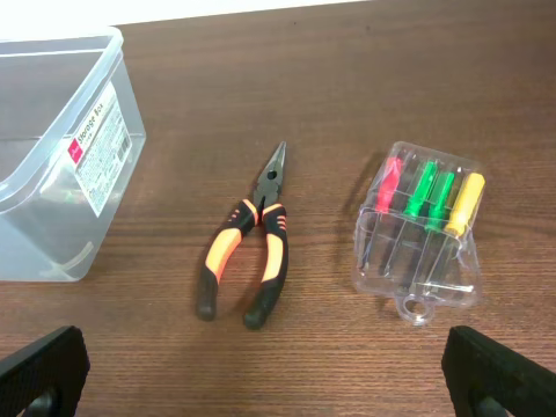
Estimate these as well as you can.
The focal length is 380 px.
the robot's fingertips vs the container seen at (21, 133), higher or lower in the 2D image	lower
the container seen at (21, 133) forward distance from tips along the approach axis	30.4 cm
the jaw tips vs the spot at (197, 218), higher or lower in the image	lower
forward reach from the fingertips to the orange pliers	16.9 cm
